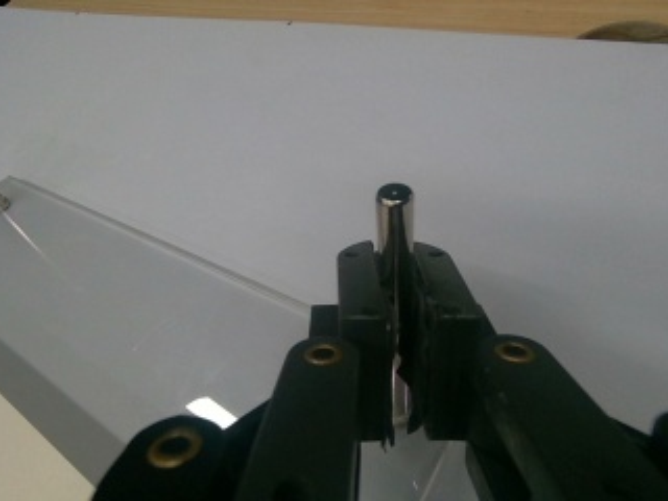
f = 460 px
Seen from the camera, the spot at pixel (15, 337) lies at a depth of 18 centimeters.
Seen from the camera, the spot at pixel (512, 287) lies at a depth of 13 centimeters.
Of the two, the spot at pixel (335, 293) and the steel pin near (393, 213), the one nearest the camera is the steel pin near (393, 213).
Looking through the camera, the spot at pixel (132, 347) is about 16 centimeters away.
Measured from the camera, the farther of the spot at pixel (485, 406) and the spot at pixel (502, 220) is the spot at pixel (502, 220).
